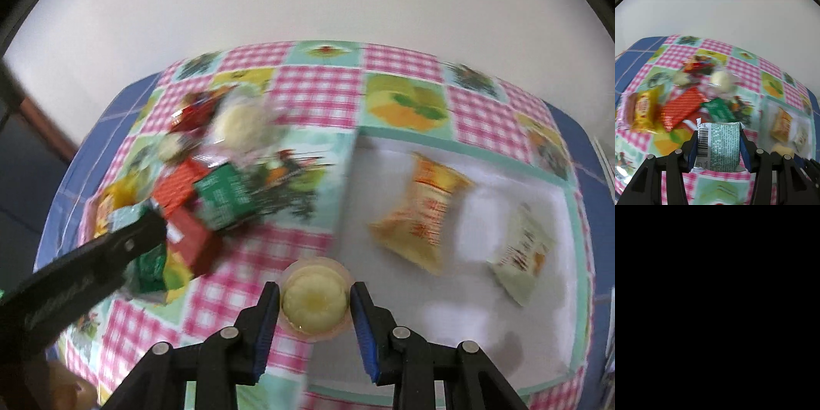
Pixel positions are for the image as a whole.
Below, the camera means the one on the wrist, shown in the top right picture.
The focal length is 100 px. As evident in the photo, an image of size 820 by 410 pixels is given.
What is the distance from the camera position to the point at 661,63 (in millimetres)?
273

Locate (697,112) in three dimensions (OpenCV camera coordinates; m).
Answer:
(-0.047, 0.023, 0.220)

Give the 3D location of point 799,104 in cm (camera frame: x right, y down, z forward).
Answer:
(36.1, 0.2, 31.2)

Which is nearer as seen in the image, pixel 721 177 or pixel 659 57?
pixel 721 177

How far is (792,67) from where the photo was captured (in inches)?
14.18

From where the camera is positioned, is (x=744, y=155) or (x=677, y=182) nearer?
(x=677, y=182)

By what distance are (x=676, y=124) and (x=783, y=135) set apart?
0.845 feet

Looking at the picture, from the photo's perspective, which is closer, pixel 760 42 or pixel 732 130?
pixel 732 130

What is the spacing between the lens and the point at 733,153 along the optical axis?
97mm

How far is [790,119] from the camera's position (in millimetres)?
219

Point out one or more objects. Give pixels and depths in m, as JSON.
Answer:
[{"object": "pale green snack packet", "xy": [720, 146], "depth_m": 0.098}, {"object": "red box", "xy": [682, 109], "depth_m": 0.206}, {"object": "pink checked patchwork cloth", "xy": [744, 66], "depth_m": 0.322}, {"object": "round cream bun", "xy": [721, 79], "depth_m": 0.229}, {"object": "yellow packet", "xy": [643, 109], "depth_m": 0.156}, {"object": "tray", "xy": [800, 120], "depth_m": 0.275}]

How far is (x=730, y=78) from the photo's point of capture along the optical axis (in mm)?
245

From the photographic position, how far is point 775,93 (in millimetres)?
299

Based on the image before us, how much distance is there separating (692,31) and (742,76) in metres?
0.311

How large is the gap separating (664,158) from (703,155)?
0.145 feet

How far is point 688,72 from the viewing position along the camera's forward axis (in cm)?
23.9

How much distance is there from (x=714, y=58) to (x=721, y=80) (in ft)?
0.435

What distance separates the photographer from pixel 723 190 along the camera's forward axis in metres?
0.141
